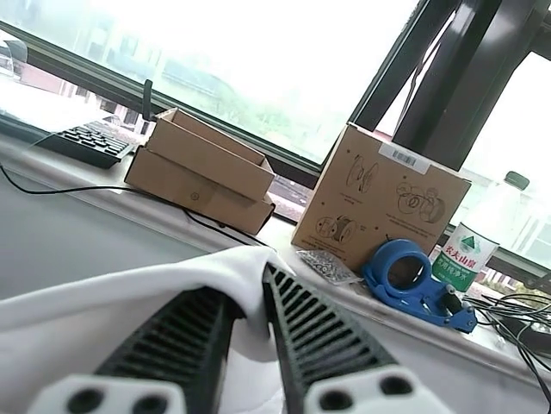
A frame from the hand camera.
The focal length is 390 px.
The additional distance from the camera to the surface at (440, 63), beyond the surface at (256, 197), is 14.6 cm.
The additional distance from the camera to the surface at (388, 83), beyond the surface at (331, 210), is 15.8 cm.
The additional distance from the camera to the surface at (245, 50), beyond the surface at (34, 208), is 39.8 cm.
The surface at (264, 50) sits 90.4 cm from the camera.
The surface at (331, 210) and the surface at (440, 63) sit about 34.8 cm from each other.
